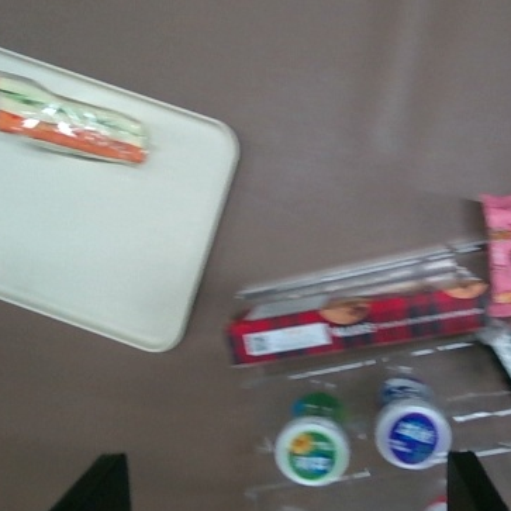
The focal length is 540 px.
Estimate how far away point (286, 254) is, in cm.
59.7
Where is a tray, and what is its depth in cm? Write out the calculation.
Pixel: (82, 241)
Edges: (7, 301), (83, 76)
Span in pixels = √((83 − 7)² + (301 − 76)²) = 237 px
Physical span ≈ 27.1 cm
Depth = focal length × physical span ÷ span in pixels = 540 × 27.1 ÷ 237 = 61.7 cm
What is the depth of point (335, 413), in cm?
48.6
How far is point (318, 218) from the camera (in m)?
0.591
